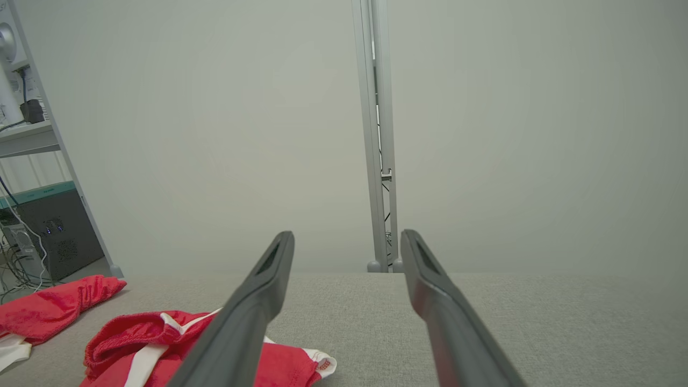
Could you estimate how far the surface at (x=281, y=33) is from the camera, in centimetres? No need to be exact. Maybe 62 centimetres.
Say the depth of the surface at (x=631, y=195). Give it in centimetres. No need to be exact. Maybe 57 centimetres.
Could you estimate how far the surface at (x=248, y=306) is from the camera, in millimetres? Estimated at 73 millimetres.
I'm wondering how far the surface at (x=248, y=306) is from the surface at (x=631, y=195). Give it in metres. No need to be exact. 0.84 metres
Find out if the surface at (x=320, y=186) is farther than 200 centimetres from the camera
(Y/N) N
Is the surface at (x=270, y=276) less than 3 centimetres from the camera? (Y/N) N
